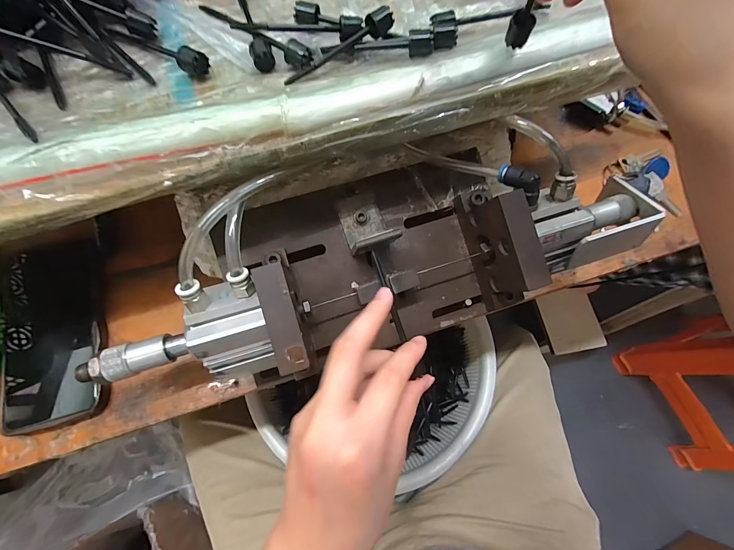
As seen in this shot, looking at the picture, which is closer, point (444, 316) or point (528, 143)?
point (444, 316)

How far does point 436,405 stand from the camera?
0.484 m

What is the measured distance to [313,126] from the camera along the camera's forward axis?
203 millimetres

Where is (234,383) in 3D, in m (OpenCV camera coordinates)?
(-0.117, 0.097, 0.286)

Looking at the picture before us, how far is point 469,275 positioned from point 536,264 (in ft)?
0.239

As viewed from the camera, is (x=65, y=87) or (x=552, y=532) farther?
(x=552, y=532)

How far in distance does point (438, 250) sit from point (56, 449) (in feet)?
1.182

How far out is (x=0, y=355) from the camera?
275mm

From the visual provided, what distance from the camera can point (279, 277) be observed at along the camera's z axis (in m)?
0.207

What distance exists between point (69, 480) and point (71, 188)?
62.9 cm

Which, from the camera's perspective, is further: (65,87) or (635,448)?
(635,448)

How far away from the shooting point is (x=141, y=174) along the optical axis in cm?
19.3

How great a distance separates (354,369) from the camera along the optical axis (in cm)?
17.2

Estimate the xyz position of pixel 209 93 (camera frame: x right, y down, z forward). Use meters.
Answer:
(-0.105, -0.122, 0.219)

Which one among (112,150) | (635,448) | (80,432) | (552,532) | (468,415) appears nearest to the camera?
(112,150)

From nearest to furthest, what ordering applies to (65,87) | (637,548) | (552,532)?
1. (65,87)
2. (552,532)
3. (637,548)

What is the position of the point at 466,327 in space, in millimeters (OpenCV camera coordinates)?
(162, 86, 530)

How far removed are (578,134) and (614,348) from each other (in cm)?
91.1

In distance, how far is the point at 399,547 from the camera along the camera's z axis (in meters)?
0.355

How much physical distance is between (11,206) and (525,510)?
0.514 metres

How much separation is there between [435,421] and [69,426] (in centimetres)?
42.0

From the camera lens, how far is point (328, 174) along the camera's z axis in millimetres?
300

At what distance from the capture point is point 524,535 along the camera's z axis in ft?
1.140
